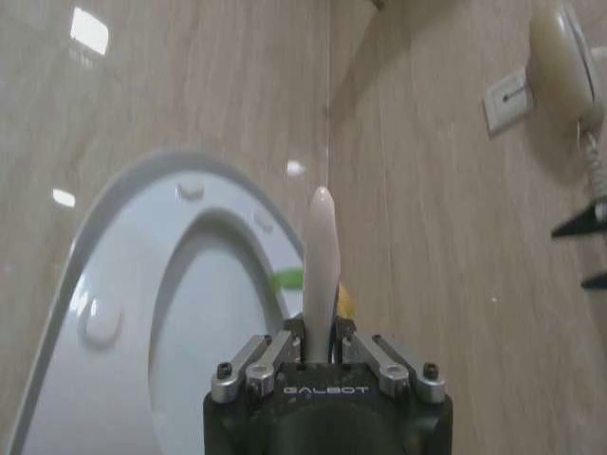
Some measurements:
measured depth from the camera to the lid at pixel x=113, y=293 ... 334 mm
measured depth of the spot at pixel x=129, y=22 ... 805 mm
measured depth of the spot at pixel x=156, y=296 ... 367 mm
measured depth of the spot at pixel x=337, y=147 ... 1182 mm
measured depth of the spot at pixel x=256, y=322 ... 500 mm
